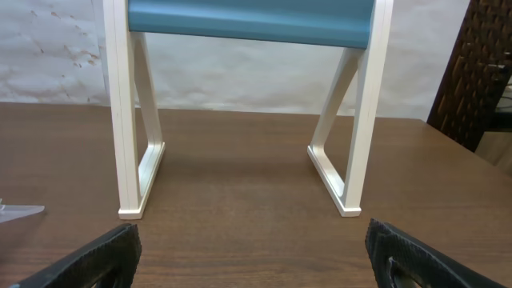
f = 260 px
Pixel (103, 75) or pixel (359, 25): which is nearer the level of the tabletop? pixel (103, 75)
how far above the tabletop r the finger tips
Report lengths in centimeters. about 17.8 centimetres
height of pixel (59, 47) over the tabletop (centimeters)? about 12.3 centimetres
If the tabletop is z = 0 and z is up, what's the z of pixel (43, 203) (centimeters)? about 0.0 centimetres
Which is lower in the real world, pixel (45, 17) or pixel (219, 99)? pixel (219, 99)
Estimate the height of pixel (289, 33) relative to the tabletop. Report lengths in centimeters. about 21.8 centimetres
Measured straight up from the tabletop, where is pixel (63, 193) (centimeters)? about 0.0 centimetres
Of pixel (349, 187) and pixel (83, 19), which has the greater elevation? pixel (83, 19)
